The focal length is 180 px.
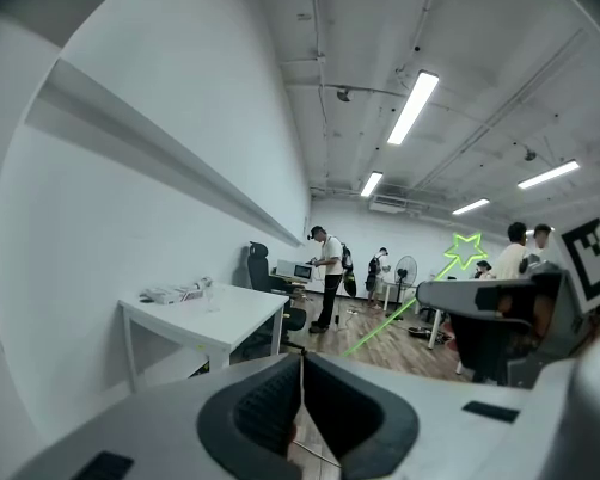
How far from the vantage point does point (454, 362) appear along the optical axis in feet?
5.12

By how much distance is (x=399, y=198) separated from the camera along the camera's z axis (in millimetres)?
4756

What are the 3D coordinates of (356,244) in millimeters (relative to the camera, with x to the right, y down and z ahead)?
(1757, 112, 5449)

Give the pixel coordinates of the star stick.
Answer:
(463,250)

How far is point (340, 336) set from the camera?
2367mm

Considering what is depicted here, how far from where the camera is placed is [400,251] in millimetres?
5179

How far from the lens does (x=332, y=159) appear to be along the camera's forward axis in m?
3.99

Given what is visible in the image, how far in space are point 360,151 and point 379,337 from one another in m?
3.57

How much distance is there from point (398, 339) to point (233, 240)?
9.044 ft

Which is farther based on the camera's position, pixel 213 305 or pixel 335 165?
pixel 335 165

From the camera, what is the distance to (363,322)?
10.153 feet

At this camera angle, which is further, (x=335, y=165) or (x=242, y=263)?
(x=335, y=165)

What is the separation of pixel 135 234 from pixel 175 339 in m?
0.52

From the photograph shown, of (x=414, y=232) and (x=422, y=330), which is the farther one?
(x=414, y=232)

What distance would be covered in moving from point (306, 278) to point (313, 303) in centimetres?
178.5

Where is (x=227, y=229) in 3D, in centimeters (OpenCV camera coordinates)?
(-62.6, -9.6, 150.8)

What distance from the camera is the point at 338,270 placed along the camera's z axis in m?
2.63

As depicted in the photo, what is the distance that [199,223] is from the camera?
44.41 inches
